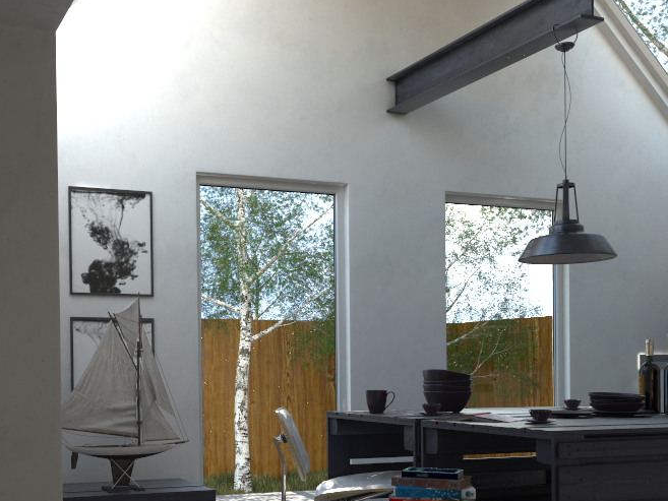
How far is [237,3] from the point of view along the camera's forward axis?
5352 millimetres

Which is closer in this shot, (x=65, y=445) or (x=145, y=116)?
(x=65, y=445)

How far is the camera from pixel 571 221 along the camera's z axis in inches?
174

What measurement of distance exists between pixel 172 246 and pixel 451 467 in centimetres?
204

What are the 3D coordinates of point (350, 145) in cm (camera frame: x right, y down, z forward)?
(9, -62, 561)

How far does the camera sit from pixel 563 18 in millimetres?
4595

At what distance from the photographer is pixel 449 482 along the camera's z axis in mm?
3242

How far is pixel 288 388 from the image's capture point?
5.31m

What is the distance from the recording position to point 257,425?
518cm

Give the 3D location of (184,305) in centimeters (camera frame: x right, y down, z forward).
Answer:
(-83, 30, 496)

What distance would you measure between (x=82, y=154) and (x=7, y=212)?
203 cm

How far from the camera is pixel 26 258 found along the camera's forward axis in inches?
111

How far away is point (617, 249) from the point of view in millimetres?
6555

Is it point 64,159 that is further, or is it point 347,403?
point 347,403

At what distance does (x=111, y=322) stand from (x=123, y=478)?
0.78 meters

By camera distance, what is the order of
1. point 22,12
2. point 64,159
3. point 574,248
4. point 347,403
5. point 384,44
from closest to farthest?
1. point 22,12
2. point 574,248
3. point 64,159
4. point 347,403
5. point 384,44

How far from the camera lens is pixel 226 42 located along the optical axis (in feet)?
17.3

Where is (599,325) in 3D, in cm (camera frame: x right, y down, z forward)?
(177, 53, 641)

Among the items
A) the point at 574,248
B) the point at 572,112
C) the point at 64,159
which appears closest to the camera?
the point at 574,248

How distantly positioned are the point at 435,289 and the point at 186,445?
1.92m

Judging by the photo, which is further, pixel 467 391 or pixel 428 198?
pixel 428 198

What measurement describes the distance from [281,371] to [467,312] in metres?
1.38

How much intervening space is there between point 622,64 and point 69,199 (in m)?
4.03
